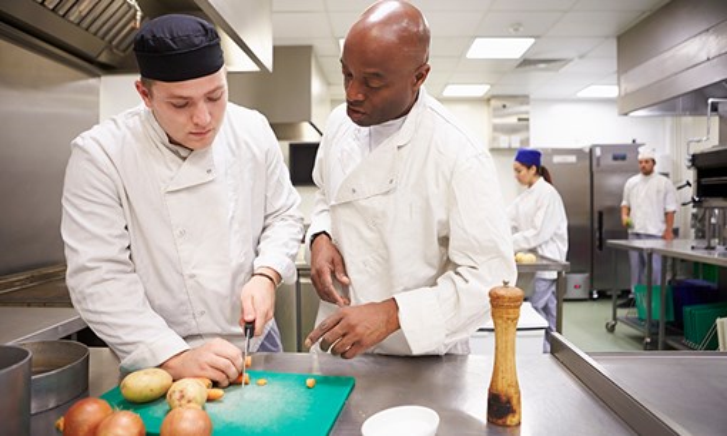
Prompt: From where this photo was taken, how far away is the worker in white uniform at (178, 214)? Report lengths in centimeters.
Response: 153.6 centimeters

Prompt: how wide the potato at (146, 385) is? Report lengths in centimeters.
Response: 5.9 centimeters

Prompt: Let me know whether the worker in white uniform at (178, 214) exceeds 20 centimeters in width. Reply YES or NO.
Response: YES

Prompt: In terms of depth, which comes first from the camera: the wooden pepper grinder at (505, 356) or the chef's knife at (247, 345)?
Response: the wooden pepper grinder

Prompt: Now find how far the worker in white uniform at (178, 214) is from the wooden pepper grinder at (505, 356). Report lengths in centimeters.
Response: 77.6 centimeters

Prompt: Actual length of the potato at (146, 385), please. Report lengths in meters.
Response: 0.091 meters

